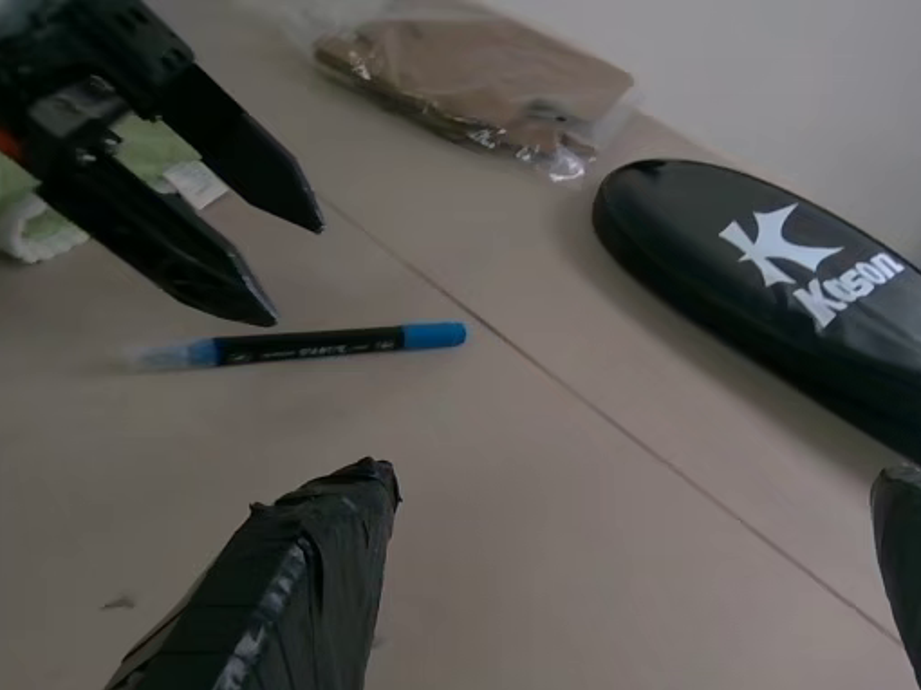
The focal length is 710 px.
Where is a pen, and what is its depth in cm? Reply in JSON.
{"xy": [428, 335], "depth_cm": 33.0}
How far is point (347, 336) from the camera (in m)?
0.312
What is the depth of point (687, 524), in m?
0.302
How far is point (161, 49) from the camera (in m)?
0.235
